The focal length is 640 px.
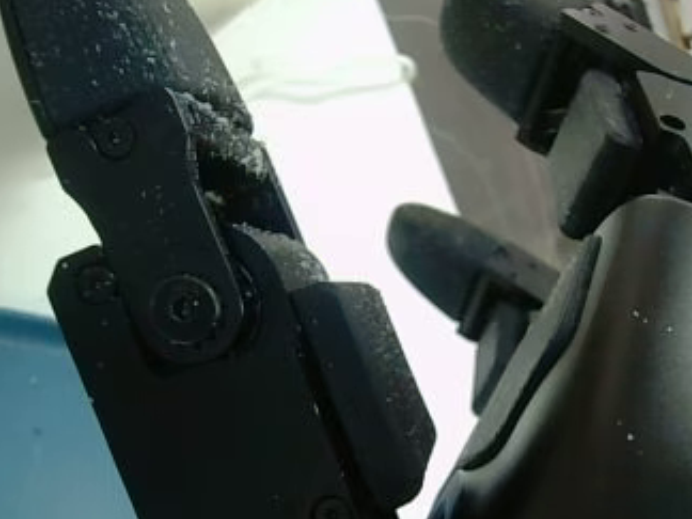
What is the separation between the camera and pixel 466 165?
2.34 metres

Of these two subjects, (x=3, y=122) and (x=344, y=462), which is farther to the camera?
(x=3, y=122)

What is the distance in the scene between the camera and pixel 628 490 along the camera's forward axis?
0.06 metres

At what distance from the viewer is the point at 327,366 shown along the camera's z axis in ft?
0.25

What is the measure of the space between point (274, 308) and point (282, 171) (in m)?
0.33

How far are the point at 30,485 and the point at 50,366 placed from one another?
0.142 feet

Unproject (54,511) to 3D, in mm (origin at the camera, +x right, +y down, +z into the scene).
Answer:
(-101, 88, 227)

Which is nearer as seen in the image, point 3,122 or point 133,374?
point 133,374

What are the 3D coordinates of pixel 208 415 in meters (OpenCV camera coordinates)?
(-0.016, 0.018, 0.075)

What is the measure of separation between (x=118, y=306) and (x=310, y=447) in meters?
0.03

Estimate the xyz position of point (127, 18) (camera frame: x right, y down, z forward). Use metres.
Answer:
(-0.024, -0.027, 0.081)

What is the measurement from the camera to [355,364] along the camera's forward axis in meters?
0.08

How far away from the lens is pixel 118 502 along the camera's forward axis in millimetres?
245

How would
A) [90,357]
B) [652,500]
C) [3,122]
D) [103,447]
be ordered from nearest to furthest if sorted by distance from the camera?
[652,500] < [90,357] < [3,122] < [103,447]

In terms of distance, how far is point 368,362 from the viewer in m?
0.08

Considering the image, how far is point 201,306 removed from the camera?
0.246ft

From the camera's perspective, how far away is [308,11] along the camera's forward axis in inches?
18.67

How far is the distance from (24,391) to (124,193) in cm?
18.8

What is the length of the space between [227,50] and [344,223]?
119 mm

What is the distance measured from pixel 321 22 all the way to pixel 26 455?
35.9 cm

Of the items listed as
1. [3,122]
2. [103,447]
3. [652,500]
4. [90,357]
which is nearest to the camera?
[652,500]

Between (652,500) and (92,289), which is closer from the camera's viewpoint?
(652,500)

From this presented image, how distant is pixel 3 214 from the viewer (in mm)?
255
